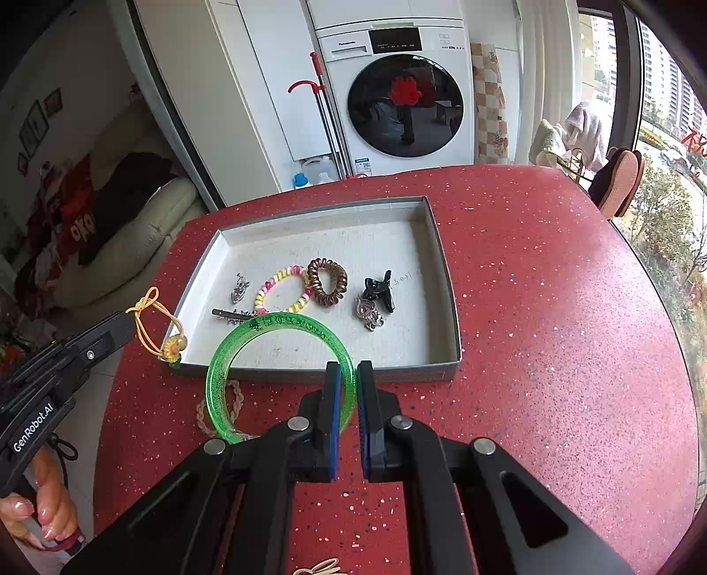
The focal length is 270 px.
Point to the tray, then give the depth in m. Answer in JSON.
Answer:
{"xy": [446, 283], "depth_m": 0.225}

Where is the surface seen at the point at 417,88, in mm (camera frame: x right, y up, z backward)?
(294, 874, -832)

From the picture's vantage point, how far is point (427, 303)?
0.248 m

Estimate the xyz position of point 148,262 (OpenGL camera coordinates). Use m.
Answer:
(-0.726, 0.145, -0.802)

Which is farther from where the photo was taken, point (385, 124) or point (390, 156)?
point (390, 156)

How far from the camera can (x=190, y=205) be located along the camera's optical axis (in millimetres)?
952

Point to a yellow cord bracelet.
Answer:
[156,326]

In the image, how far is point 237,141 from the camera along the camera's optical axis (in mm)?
794

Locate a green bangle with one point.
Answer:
[283, 350]

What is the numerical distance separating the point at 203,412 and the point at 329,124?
98.3 centimetres

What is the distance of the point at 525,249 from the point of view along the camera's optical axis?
0.863 feet

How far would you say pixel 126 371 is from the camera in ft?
0.948

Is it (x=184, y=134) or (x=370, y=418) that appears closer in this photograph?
(x=370, y=418)

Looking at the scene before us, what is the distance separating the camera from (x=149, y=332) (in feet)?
1.057

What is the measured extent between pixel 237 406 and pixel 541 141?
0.956 metres

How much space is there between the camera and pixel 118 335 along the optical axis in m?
0.120

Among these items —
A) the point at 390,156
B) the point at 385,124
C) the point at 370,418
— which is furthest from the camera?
the point at 390,156

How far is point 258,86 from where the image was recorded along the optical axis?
804 millimetres

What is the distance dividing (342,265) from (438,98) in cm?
105.8

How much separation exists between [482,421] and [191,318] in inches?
12.82
